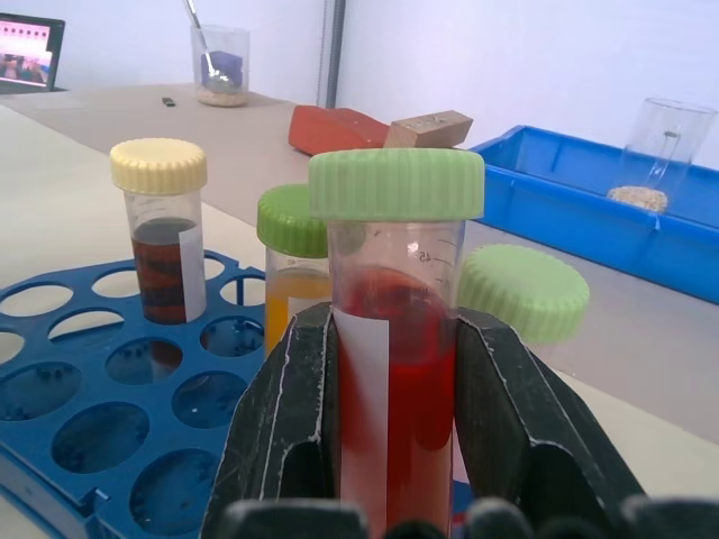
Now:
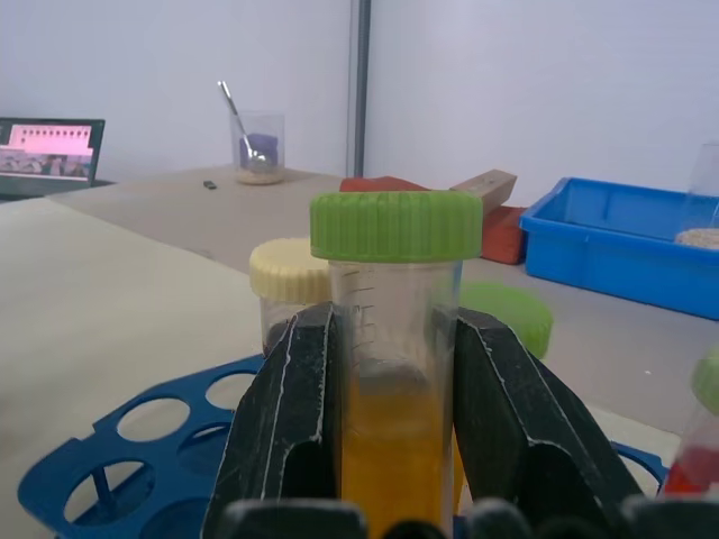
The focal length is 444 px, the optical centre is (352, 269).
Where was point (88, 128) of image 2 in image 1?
[46, 29]
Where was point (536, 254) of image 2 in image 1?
hidden
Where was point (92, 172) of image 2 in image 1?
[51, 78]
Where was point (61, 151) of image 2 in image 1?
[17, 51]
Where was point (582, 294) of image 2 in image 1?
[505, 237]
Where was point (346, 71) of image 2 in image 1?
out of view
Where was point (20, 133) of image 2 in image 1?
out of view
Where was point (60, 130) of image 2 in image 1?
[15, 28]
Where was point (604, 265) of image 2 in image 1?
[528, 210]
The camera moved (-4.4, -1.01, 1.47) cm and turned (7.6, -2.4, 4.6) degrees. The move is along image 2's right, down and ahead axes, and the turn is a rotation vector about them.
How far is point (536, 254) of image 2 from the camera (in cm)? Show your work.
In image 1: hidden, so can't triangulate
Depth by eye ≈ 39.2 cm
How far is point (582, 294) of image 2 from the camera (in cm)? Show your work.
In image 1: (505, 237)
Lens distortion: small
Without the rotation = (505, 237) rotated by (-7.6, 2.4, -4.6) degrees = (525, 283)
Disparity in x = 525 − 582 = -57 px
Pixels from centre = 525 − 352 = 173 px
Depth = (focal length × move right − pixels from centre × move ahead) ÷ disparity = (444 × (-4.4) − 173 × 1.47) ÷ (-57) = (-1953.6 − 254.31) ÷ (-57) = -2207.91 ÷ (-57) = 38.7 cm
